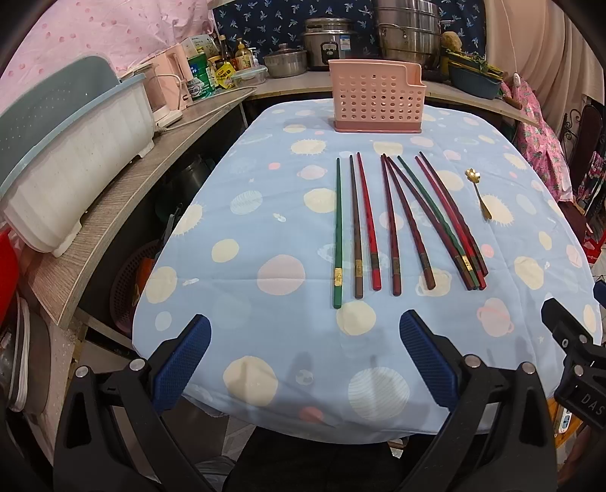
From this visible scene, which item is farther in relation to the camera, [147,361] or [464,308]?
[464,308]

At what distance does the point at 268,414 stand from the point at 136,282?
1.433ft

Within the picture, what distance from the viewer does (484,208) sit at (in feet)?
0.827

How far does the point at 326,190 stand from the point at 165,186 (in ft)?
1.749

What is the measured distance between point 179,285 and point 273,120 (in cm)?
43.7

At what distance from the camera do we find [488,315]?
170 mm

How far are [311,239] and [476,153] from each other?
388mm

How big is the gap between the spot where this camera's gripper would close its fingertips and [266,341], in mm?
86

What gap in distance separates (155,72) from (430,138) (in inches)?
30.96

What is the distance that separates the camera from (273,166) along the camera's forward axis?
1.176ft

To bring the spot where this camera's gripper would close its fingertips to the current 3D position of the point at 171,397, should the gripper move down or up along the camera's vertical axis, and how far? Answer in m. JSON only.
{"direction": "down", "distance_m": 0.022}

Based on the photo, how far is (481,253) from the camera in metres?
0.215

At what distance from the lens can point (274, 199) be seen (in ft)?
1.005

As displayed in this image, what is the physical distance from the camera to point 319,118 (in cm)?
47.4

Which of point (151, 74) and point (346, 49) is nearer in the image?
point (151, 74)

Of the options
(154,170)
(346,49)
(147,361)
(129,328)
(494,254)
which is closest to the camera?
(147,361)

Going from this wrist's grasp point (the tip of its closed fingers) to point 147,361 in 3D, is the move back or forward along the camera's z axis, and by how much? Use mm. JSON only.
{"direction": "back", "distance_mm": 66}

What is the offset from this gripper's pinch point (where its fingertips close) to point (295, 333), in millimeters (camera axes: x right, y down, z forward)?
(-7, 42, 64)

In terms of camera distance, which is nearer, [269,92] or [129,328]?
[129,328]

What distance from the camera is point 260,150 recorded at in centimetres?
39.9

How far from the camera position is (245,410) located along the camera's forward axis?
0.161 metres

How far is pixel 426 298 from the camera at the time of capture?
19.7 cm

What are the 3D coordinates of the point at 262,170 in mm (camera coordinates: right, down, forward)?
(-66, -121, 356)

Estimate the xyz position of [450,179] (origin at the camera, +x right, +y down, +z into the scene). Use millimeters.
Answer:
(226, -102, 296)

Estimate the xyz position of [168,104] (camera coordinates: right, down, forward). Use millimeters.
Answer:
(-446, -465, 570)

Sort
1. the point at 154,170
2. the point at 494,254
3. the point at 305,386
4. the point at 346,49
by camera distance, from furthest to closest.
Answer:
the point at 346,49, the point at 154,170, the point at 494,254, the point at 305,386

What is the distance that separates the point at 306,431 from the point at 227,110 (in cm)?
65.5
